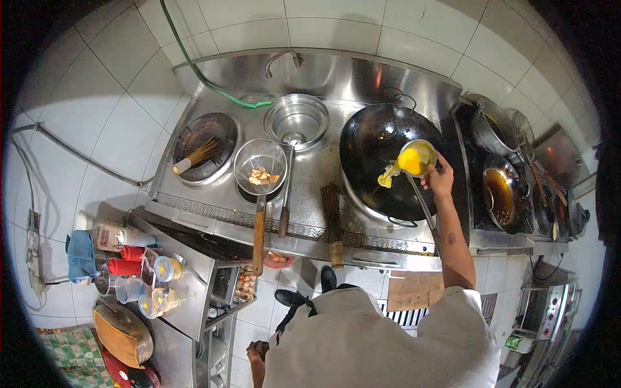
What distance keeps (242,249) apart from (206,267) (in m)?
0.39

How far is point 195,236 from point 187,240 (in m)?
0.06

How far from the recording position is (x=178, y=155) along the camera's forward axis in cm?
88.8

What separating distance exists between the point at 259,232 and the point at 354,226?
1.188 ft

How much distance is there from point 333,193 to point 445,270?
50.2 cm

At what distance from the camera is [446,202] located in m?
0.40

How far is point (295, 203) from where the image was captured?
80.2 cm

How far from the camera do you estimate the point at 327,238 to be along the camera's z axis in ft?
2.48

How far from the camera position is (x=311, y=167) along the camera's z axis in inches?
33.52

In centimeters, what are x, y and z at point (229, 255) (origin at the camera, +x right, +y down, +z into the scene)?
(-44.5, 33.4, 100.1)

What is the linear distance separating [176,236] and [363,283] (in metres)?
1.29

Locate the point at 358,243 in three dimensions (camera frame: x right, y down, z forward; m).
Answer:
(0.190, 0.189, 0.741)

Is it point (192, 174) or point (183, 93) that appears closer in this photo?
point (192, 174)

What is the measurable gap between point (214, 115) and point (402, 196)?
989 millimetres

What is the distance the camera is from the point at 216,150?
843mm

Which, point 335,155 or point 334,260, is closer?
point 334,260

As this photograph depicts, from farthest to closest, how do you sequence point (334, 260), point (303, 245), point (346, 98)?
point (346, 98)
point (303, 245)
point (334, 260)

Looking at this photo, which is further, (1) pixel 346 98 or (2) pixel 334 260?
(1) pixel 346 98

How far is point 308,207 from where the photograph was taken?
31.34 inches

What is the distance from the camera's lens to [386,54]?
687mm

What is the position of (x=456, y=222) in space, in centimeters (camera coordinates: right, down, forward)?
(34.7, 6.5, 37.0)

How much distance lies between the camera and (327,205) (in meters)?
0.77

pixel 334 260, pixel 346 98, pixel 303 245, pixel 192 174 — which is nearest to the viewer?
pixel 334 260
